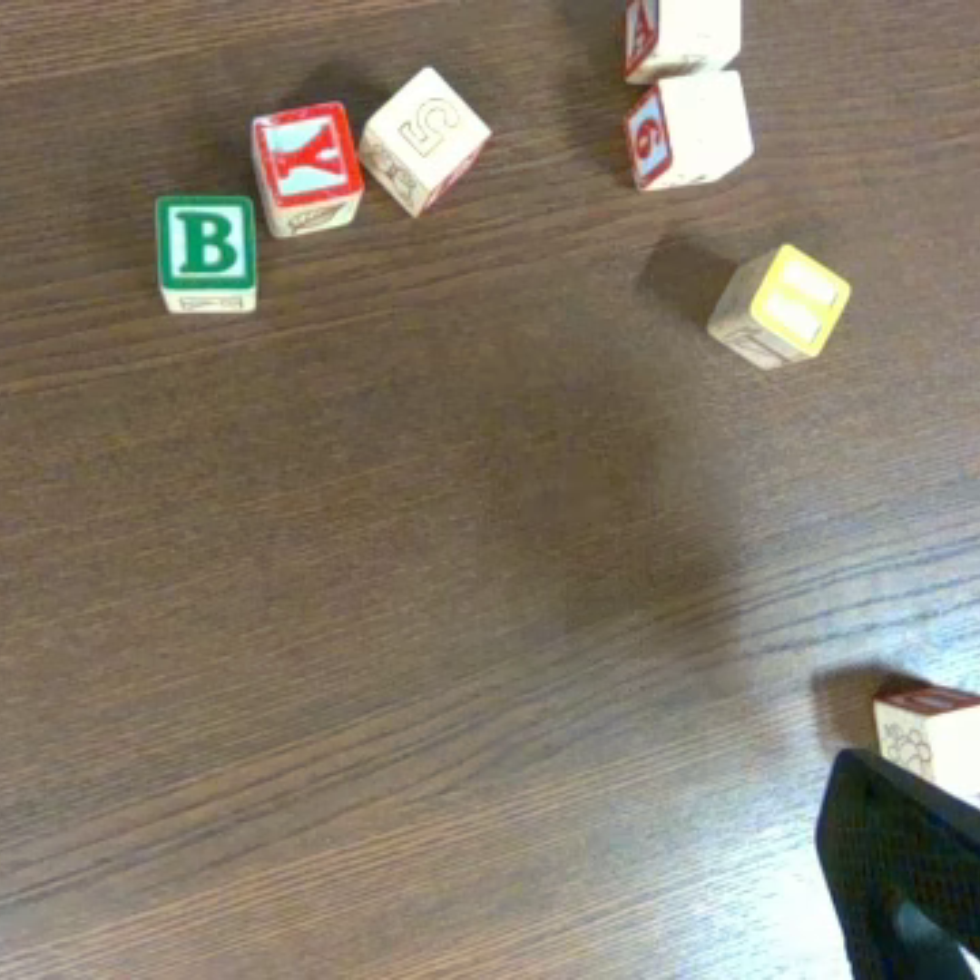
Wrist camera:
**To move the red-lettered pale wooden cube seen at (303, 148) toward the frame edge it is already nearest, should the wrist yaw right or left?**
right

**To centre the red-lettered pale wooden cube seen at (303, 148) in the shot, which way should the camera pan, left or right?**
left

